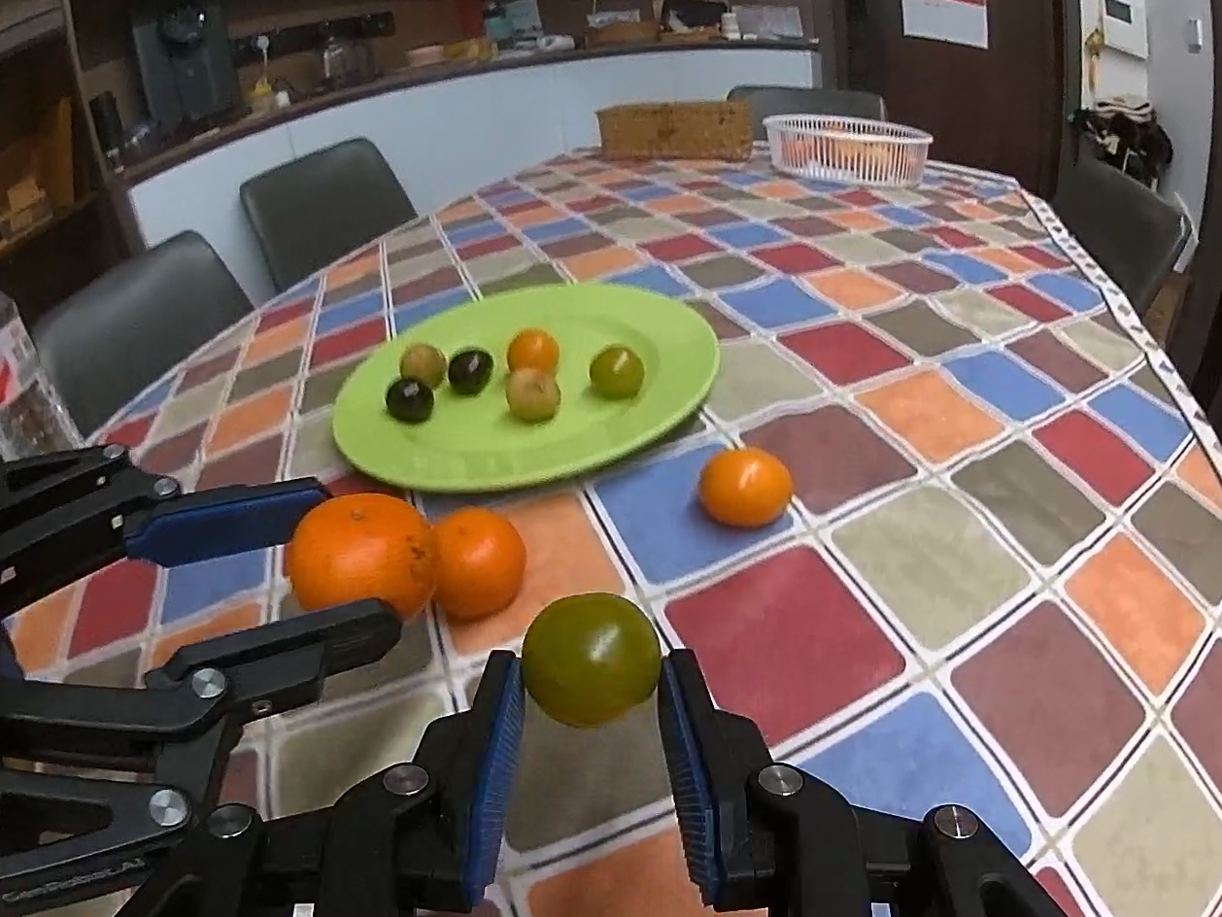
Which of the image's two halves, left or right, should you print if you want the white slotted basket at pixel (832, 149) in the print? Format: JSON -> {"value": "right"}
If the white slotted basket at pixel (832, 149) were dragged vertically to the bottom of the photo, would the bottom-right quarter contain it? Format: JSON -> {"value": "yes"}
